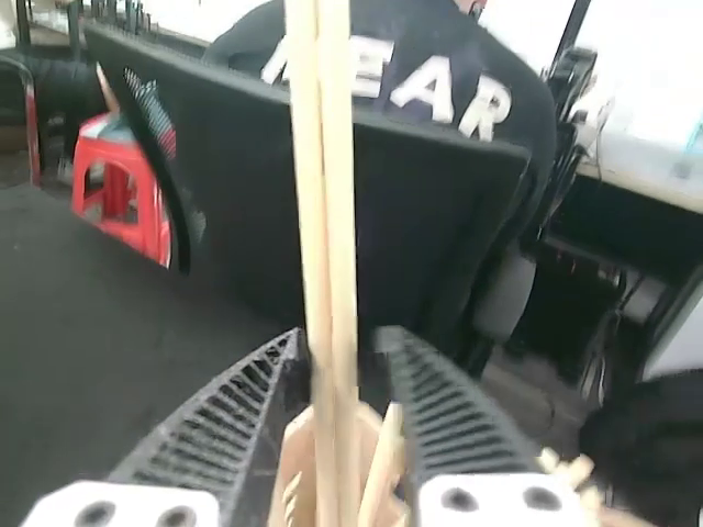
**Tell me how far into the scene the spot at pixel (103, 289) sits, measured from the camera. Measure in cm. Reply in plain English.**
The depth is 44.3 centimeters.

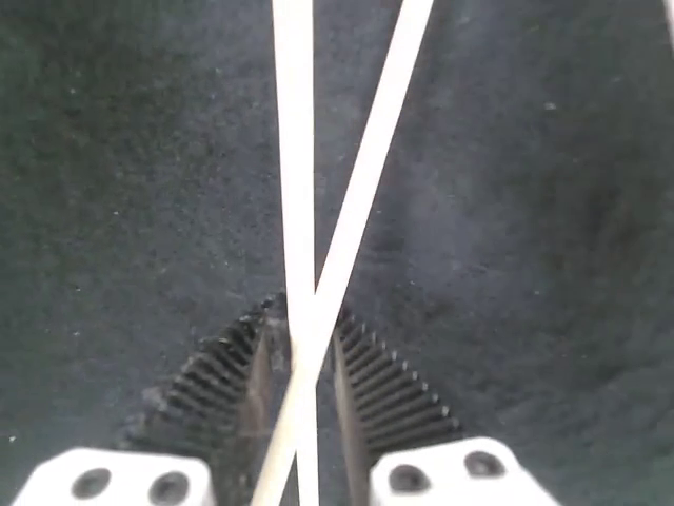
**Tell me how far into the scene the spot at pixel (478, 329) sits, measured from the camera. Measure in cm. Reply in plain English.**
The depth is 16.0 centimeters.

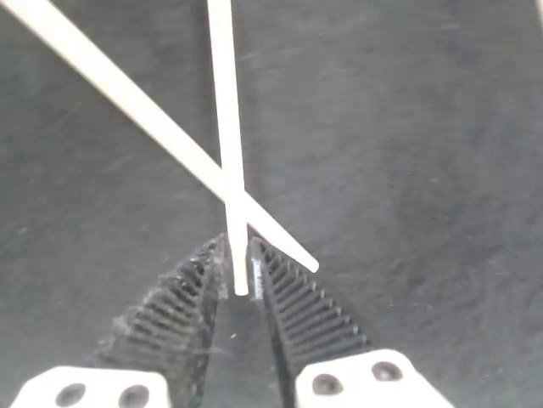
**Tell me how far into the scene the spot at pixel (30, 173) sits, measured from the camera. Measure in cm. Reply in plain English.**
The depth is 12.3 centimeters.

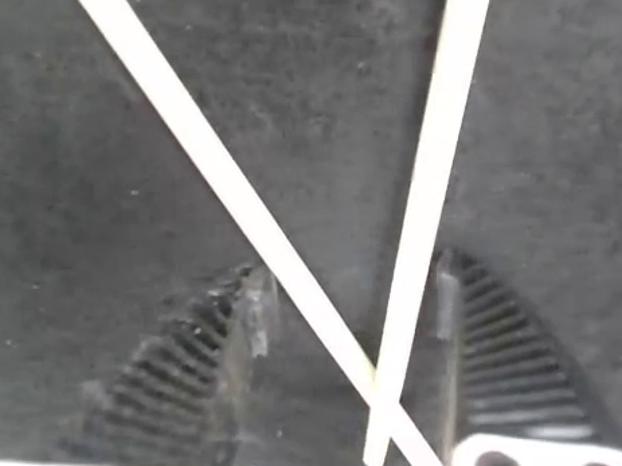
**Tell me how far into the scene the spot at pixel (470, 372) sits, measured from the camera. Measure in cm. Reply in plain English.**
The depth is 9.4 centimeters.

